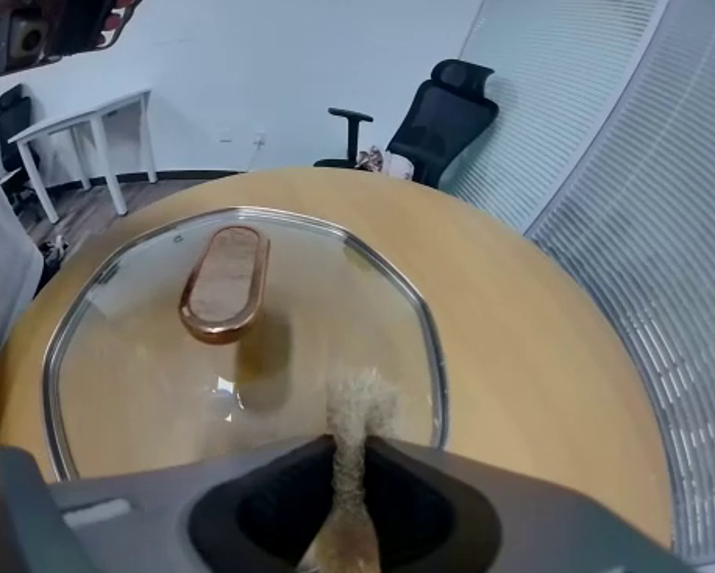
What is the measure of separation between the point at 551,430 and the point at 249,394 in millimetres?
276

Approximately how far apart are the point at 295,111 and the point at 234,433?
1.969 meters

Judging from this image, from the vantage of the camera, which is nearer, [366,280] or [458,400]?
[458,400]

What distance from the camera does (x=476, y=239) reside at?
1.265 ft

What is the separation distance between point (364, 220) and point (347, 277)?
0.116 m

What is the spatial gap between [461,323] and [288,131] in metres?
1.920

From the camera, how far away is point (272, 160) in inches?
68.18

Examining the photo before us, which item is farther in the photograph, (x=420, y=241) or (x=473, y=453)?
(x=420, y=241)

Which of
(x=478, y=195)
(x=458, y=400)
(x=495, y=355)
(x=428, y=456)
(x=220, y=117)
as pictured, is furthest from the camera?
(x=220, y=117)

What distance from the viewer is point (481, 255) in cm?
34.9

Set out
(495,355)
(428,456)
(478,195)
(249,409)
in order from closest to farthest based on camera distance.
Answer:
(428,456)
(249,409)
(495,355)
(478,195)

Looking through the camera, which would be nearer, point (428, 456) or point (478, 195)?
point (428, 456)

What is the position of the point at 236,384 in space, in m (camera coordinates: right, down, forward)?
(-0.078, 0.061, 0.132)

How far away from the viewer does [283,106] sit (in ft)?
4.802

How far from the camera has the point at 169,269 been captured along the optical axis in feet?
0.572

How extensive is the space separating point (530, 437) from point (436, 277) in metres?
0.193

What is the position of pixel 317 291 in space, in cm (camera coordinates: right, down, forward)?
(-3.5, 0.4, 20.4)

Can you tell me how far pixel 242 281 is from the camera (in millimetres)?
102

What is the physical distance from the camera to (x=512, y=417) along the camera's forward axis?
16.8 cm

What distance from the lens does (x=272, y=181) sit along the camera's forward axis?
0.323m

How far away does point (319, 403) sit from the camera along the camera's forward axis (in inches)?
5.47

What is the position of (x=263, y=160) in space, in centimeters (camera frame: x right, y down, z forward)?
(-73.2, -101.5, 171.6)

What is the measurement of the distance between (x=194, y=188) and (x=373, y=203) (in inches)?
9.95
